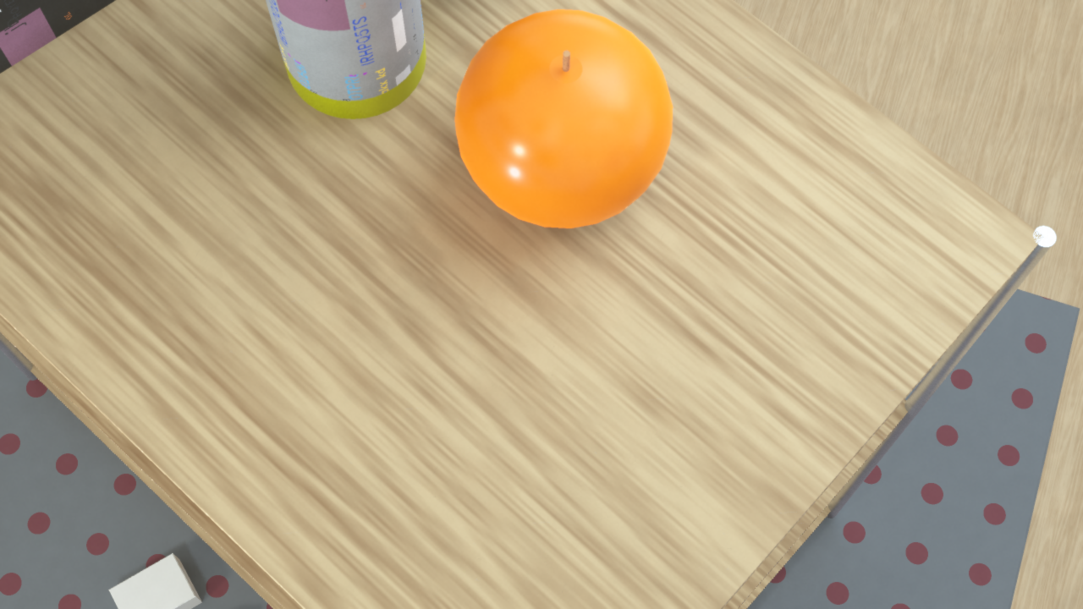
Using depth, how far is the block @ [157, 588] from the spot at pixel [1040, 86], in inches? Digits only.
53.6
What's the camera depth reading for the spot at pixel [1040, 86], in inches? Digits only.
75.2
Which is more close to camera, the spot at pixel [411, 606] or the block @ [157, 588]?
spot at pixel [411, 606]
Which sits further from the lens, the spot at pixel [776, 559] or the spot at pixel [368, 141]?
spot at pixel [776, 559]
what is distance of the spot at pixel [35, 376] to the camera
Answer in inches. Digits only.
40.6
